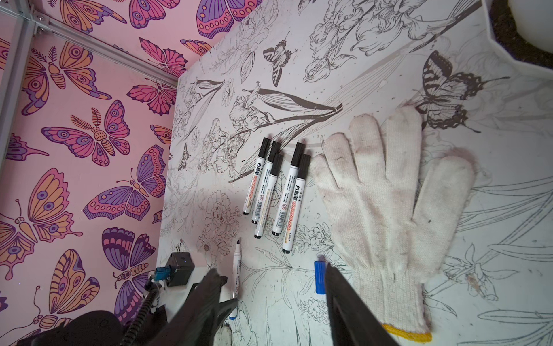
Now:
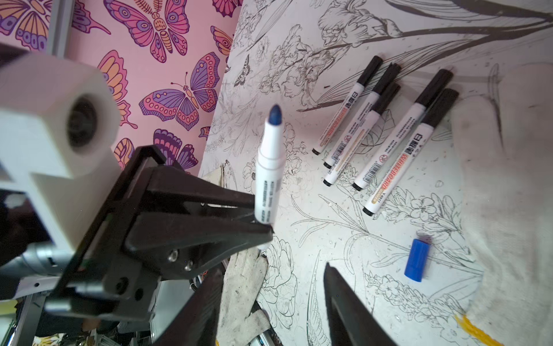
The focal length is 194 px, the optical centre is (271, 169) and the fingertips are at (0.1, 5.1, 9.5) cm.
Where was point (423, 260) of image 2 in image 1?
[322, 275]
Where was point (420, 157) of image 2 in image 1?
[304, 200]
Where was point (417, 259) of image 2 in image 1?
[319, 276]
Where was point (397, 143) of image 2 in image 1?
[289, 194]
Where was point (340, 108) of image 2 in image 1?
[253, 176]
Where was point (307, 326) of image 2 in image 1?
out of view
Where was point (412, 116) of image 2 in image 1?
[291, 174]
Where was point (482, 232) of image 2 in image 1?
[341, 242]
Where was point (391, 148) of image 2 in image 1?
[287, 198]
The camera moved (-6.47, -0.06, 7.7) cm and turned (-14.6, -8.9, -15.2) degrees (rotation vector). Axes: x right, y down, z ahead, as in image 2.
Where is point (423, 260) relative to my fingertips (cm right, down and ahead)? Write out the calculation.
In image 1: (322, 275)
Lens distortion: small
Corrected for the turn = (322, 275) rotated by (14.6, 8.9, 15.2) degrees = (326, 233)
Shift in x = 326 - 423 = -97 px
Pixels from centre = 326 - 271 = 55 px
Depth = (focal length * move right - pixels from centre * move ahead) / shift = (194 * (-6.47) - 55 * 7.7) / (-97) = (-1255.18 - 423.5) / (-97) = -1678.68 / (-97) = 17.3 cm
Right of the camera ≈ 13.6 cm
Down from the camera ≈ 7.5 cm
From the fingertips = (right, down, depth) - fingertips = (13.6, 7.5, 17.3) - (0.1, 5.1, 9.5) = (13.5, 2.4, 7.8) cm
Between the fingers? no
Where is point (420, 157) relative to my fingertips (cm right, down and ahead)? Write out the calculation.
In image 1: (304, 200)
Lens distortion: small
Corrected for the turn = (304, 200) rotated by (14.6, 8.9, 15.2) degrees = (332, 163)
Shift in x = 332 - 420 = -88 px
Pixels from centre = 332 - 271 = 61 px
Depth = (focal length * move right - pixels from centre * move ahead) / shift = (194 * (-6.47) - 61 * 7.7) / (-88) = (-1255.18 - 469.7) / (-88) = -1724.88 / (-88) = 19.6 cm
Right of the camera = (x - centre x) * depth / focal length = (420 - 271) * 19.6 / 194 = 15.1 cm
Down from the camera = (y - centre y) * depth / focal length = (157 - 169) * 19.6 / 194 = -1.2 cm
From the fingertips = (right, down, depth) - fingertips = (15.1, -1.2, 19.6) - (0.1, 5.1, 9.5) = (15.0, -6.3, 10.1) cm
Between the fingers? no
